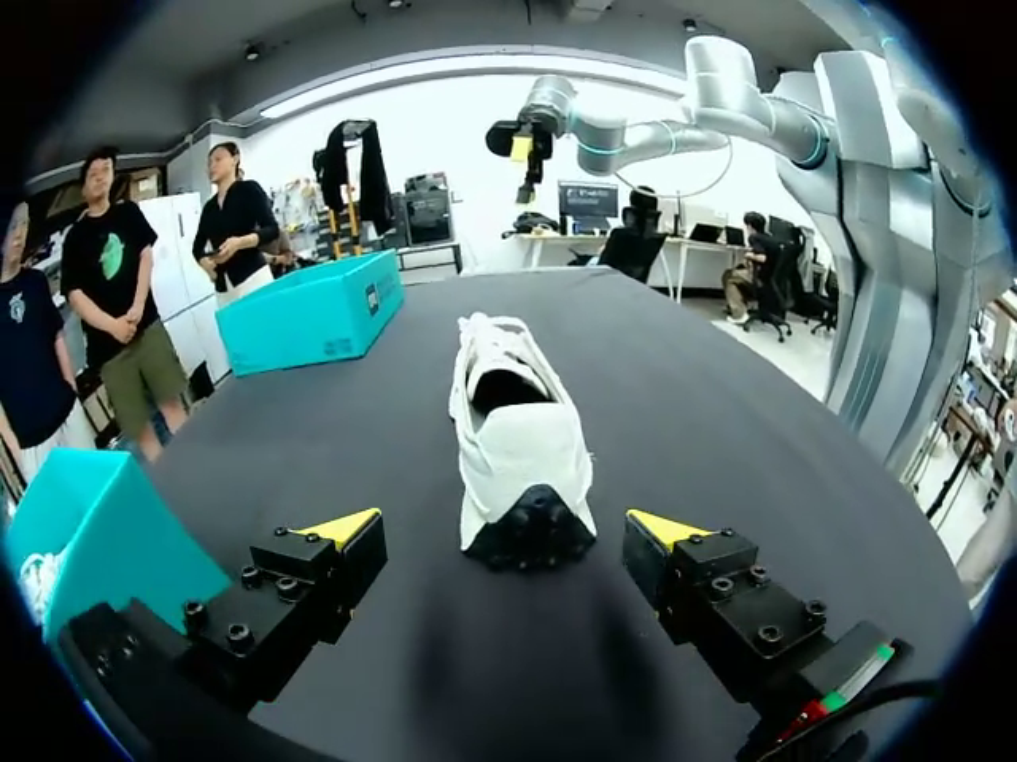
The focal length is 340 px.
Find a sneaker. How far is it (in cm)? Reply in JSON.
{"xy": [512, 438], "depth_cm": 15.9}
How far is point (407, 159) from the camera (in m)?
2.386
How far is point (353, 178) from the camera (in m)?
2.335
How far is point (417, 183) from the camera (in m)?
2.320
